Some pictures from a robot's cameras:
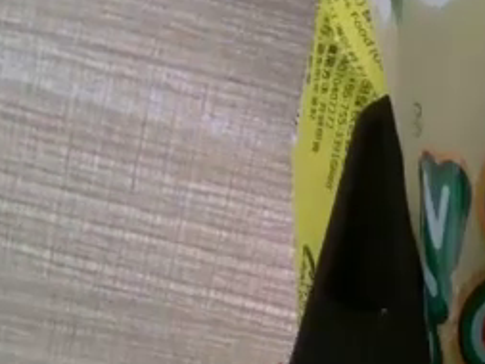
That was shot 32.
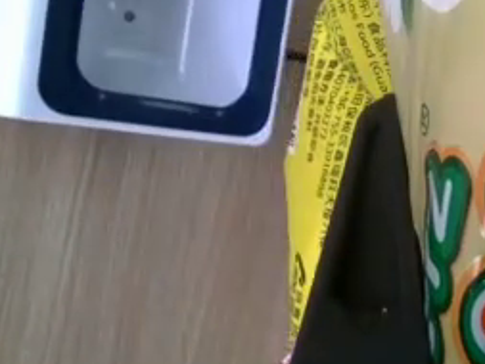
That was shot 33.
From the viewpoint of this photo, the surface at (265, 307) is 36 cm away.
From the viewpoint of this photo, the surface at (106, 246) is 32 cm away.
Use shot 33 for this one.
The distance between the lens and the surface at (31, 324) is 32 cm.
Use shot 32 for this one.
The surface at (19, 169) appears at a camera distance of 23 cm.
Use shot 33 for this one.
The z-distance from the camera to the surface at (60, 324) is 32 cm.
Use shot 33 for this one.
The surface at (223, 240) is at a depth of 35 cm.
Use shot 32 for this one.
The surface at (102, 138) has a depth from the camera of 22 cm.
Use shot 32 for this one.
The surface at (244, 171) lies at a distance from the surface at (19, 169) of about 8 cm.
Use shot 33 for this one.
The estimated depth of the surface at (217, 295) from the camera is 35 cm.
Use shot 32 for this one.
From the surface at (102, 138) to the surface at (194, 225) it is 4 cm.
